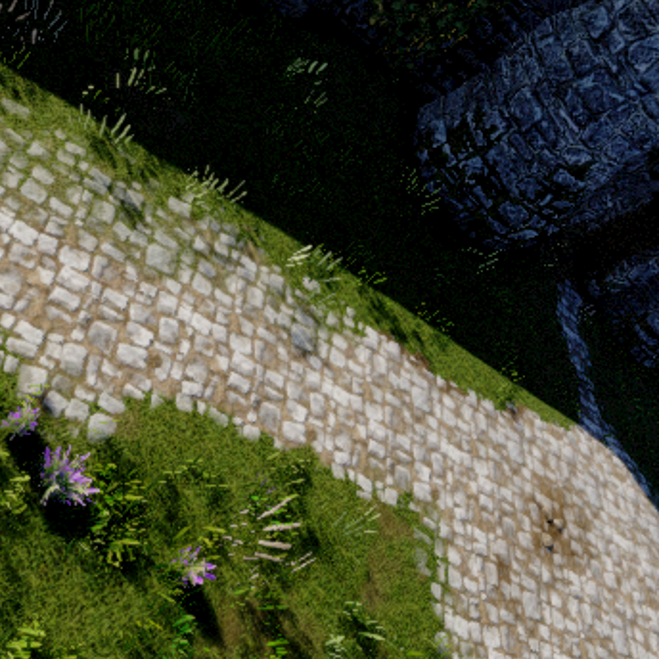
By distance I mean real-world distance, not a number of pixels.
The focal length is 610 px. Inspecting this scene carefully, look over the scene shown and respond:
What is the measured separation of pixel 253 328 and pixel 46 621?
482 cm

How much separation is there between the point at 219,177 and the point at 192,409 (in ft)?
13.7

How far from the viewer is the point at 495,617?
11.0m

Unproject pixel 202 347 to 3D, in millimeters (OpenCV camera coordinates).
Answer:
(-1876, 242, 8762)

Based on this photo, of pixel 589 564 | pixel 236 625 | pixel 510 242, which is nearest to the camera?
pixel 236 625

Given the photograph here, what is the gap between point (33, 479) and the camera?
655 cm

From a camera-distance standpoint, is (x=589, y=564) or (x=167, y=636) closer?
(x=167, y=636)

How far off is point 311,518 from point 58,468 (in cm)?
379

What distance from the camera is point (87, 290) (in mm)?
7806

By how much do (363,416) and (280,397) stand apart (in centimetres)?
171

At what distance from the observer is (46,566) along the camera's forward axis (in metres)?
6.39

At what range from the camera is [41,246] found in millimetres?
7566

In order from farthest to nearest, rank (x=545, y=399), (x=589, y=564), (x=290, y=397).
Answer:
(x=545, y=399) > (x=589, y=564) > (x=290, y=397)

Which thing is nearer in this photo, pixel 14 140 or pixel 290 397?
pixel 14 140

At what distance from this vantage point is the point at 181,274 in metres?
9.02

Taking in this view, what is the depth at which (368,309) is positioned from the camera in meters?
11.7

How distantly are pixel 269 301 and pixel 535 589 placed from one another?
7.07 m

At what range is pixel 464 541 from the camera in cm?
1114

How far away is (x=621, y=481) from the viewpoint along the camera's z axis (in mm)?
16205

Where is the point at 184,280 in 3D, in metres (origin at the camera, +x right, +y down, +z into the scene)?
(-2.22, -0.75, 9.03)

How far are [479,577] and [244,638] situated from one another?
485cm

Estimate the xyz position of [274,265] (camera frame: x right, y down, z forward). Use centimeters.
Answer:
(-99, -113, 1046)

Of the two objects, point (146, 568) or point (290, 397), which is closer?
point (146, 568)
